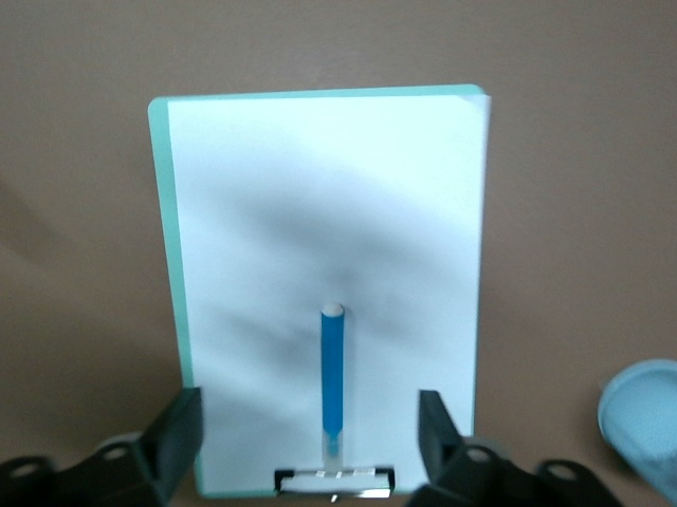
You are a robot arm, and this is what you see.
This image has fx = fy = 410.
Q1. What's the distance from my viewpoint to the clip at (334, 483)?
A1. 32.3 cm

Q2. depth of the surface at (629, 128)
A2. 27.3 cm

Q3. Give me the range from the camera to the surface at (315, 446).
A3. 31.9 cm

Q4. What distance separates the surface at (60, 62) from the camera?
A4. 26.7 cm

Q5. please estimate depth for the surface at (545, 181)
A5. 28.0 cm

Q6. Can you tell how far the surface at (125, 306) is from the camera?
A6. 30.0 cm

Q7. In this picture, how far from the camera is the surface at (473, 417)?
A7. 31.6 cm

